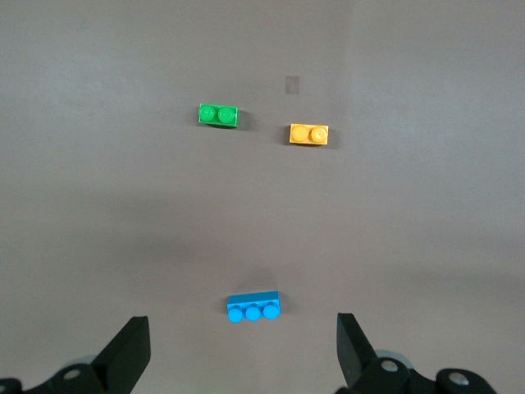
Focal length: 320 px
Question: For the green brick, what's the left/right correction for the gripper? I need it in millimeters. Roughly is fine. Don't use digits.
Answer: Seventy-six millimetres to the left

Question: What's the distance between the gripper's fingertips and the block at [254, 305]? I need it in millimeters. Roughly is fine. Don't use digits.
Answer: Four hundred twenty-six millimetres

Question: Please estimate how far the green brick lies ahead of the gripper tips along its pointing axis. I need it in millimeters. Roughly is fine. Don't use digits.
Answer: Three hundred sixty-eight millimetres

